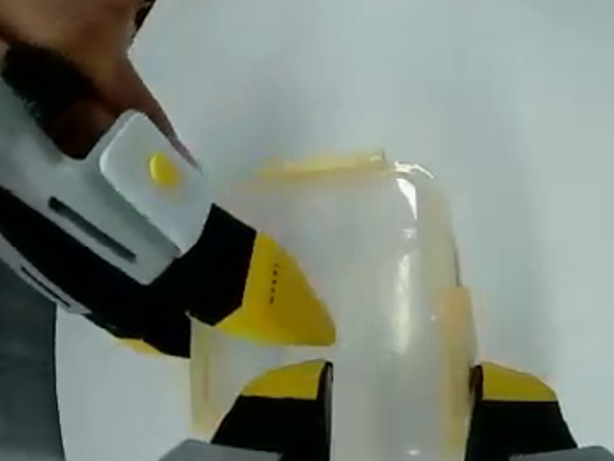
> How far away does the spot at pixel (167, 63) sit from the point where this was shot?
37.0 centimetres
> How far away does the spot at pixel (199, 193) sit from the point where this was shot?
8.3 centimetres
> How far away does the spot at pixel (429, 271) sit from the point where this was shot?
19.8 centimetres
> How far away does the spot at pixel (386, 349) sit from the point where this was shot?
19.4 centimetres
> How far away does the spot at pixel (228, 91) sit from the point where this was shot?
30.9 centimetres
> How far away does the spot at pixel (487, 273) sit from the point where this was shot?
18.5 centimetres
